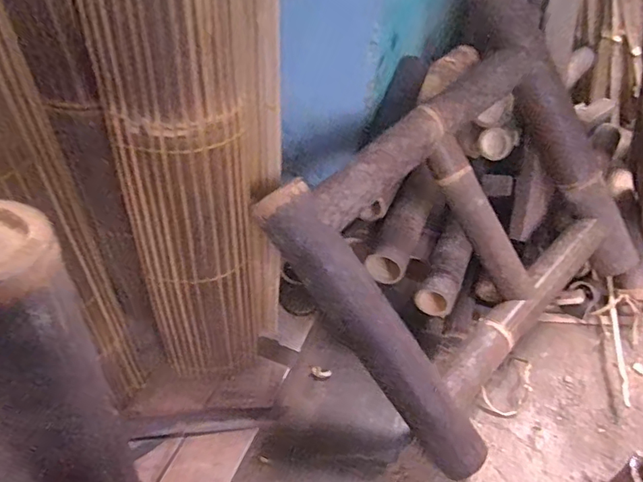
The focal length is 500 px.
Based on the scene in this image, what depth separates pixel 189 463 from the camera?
0.698 metres

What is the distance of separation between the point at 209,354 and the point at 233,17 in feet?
1.482

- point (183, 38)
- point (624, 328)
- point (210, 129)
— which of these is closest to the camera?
point (183, 38)

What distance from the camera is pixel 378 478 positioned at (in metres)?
0.738

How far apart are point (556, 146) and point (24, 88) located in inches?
31.09

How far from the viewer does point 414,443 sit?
76.7cm

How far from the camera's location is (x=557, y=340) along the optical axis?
922 mm

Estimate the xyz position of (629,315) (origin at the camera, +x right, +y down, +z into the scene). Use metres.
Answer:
(0.616, 0.150, 0.932)

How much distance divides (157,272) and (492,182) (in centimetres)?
65.8

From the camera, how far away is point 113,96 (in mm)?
520

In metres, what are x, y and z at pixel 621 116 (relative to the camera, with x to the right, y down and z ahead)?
(0.835, -0.342, 1.351)

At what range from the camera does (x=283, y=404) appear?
2.647ft

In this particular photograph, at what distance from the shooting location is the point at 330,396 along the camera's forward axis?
0.829 m

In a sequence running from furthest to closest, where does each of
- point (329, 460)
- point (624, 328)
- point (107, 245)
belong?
1. point (624, 328)
2. point (329, 460)
3. point (107, 245)

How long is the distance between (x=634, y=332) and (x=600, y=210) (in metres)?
0.263

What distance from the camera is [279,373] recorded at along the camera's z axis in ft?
2.628

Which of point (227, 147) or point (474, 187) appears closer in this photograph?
point (227, 147)

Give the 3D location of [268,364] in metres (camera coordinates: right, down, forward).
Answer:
(-0.084, 0.202, 0.798)

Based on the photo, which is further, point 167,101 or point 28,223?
point 167,101

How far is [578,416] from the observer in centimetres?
81.0

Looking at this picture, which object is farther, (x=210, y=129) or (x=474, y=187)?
(x=474, y=187)

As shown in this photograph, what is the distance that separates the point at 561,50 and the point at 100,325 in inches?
38.65

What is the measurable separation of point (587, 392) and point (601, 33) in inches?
36.85
